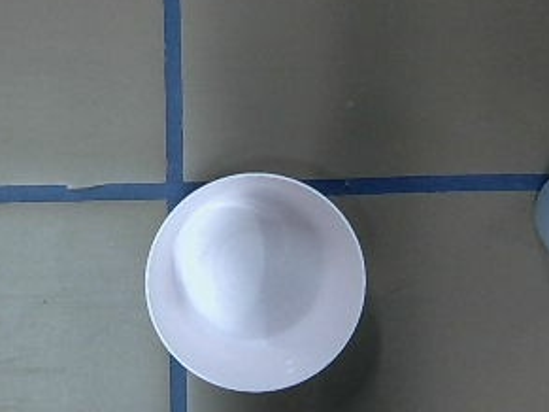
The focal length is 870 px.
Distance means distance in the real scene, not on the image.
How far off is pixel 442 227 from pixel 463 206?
0.017 m

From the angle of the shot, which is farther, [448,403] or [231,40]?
[448,403]

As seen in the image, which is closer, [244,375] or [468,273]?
[244,375]

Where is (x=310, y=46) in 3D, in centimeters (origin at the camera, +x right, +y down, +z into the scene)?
(2.1, -9.4, 51.1)

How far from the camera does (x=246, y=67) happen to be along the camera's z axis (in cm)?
51.0

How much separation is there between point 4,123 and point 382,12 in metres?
0.231

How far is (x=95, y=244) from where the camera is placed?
51.4 cm

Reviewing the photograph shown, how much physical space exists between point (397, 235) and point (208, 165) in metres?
0.119

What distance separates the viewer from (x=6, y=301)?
1.685 feet

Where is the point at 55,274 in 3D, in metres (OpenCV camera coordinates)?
(-0.130, 0.041, 0.514)

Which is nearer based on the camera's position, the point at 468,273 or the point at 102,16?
the point at 102,16

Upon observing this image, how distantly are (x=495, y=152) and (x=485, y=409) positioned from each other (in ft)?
0.505

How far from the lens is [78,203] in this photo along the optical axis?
51.0 centimetres

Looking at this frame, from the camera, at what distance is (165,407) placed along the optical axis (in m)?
0.529

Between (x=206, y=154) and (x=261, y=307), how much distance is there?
0.315 feet

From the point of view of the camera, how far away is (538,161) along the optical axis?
0.532 m

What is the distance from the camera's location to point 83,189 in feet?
1.673

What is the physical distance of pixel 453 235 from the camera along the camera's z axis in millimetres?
532

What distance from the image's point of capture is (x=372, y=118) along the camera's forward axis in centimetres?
52.0

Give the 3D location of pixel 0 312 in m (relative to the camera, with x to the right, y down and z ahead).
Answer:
(-0.162, 0.064, 0.514)

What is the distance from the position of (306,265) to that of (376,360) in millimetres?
73
